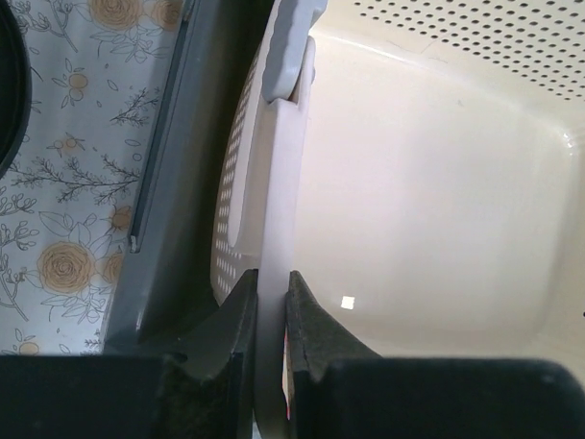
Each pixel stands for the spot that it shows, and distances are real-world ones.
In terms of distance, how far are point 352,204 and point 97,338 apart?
8.70 inches

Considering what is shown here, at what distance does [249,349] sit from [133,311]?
17.2 cm

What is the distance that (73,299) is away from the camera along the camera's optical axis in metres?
0.30

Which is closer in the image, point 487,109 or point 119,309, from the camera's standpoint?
point 119,309

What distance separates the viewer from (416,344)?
1.139 feet

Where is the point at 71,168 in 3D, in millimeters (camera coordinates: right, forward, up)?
(-163, 298, 37)

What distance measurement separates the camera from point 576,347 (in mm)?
345

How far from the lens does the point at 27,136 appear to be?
28.9cm

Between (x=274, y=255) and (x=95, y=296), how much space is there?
238 mm

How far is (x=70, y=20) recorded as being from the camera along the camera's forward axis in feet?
0.97

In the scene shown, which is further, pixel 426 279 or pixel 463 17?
pixel 426 279

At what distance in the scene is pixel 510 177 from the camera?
36.6 centimetres

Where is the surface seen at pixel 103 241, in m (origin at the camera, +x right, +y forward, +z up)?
(-0.143, 0.305, -0.017)

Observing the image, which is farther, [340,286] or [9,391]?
[340,286]

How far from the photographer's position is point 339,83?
1.052ft

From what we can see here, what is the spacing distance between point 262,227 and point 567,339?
1.151 feet

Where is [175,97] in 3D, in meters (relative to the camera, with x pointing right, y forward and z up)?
(-0.073, 0.254, 0.075)

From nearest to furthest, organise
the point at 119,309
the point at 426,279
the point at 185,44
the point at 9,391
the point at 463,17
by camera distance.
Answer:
the point at 9,391 → the point at 119,309 → the point at 185,44 → the point at 463,17 → the point at 426,279

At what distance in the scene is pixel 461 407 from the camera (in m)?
0.03

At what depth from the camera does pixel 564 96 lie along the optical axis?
33.9cm

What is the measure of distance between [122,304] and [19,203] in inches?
5.13

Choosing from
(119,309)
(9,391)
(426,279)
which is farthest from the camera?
(426,279)

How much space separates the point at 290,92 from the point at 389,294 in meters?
0.26
